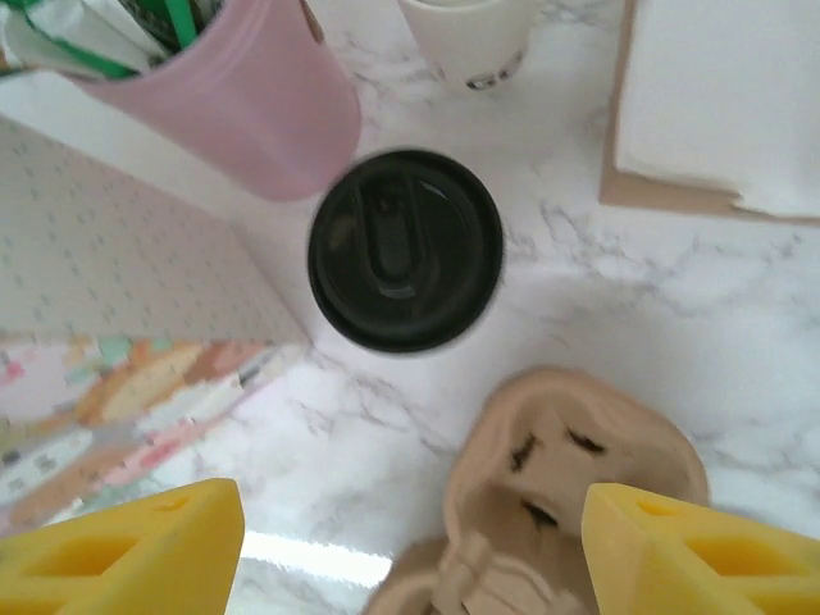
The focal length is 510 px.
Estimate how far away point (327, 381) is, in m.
0.338
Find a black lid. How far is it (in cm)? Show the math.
Location: (405, 267)
Endpoints: (384, 351), (427, 151)
Size in pixels = √((427 − 384)² + (351 − 151)²) = 205 px
Physical size ≈ 8.6 cm
Depth = focal length × physical size ÷ size in pixels = 510 × 8.6 ÷ 205 = 21.4 cm
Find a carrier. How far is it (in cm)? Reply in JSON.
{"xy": [564, 500], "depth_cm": 27.1}
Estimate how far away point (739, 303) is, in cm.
29.4
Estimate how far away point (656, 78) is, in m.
0.257
